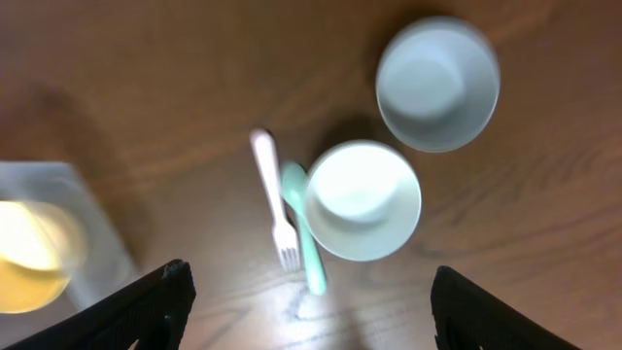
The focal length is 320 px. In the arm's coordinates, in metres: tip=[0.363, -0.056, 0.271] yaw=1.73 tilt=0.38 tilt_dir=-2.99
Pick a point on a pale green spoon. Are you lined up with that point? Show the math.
Pale green spoon: pixel (293, 173)
Where the gripper would land: (308, 193)
Error right in the picture ≈ -0.018 m
Error up in the picture ≈ 0.022 m
Picture right, in the arm's axes = (cos(yaw), sin(yaw)) = (cos(1.73), sin(1.73)) = (-0.159, 0.987)
Picture up, in the arm's axes = (-sin(yaw), cos(yaw)) = (-0.987, -0.159)
Move = error right × picture right + error up × picture up = -0.018 × (-0.159, 0.987) + 0.022 × (-0.987, -0.159) = (-0.019, -0.021) m
Goal = tip + move = (0.363, -0.056) + (-0.019, -0.021) = (0.344, -0.077) m
Distance to move = √((-0.019)² + (-0.021)²) = 0.028 m
Lined up (within 0.02 m)? 0.028 ≥ 0.02, so no
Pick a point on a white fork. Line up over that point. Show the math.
White fork: pixel (262, 141)
Where the gripper would land: (308, 193)
Error right in the picture ≈ -0.051 m
Error up in the picture ≈ 0.058 m
Picture right, in the arm's axes = (cos(yaw), sin(yaw)) = (cos(1.73), sin(1.73)) = (-0.159, 0.987)
Picture up, in the arm's axes = (-sin(yaw), cos(yaw)) = (-0.987, -0.159)
Move = error right × picture right + error up × picture up = -0.051 × (-0.159, 0.987) + 0.058 × (-0.987, -0.159) = (-0.049, -0.060) m
Goal = tip + move = (0.363, -0.056) + (-0.049, -0.060) = (0.314, -0.116) m
Distance to move = √((-0.049)² + (-0.060)²) = 0.077 m
Lined up already (within 0.02 m)? 0.077 ≥ 0.02, so no
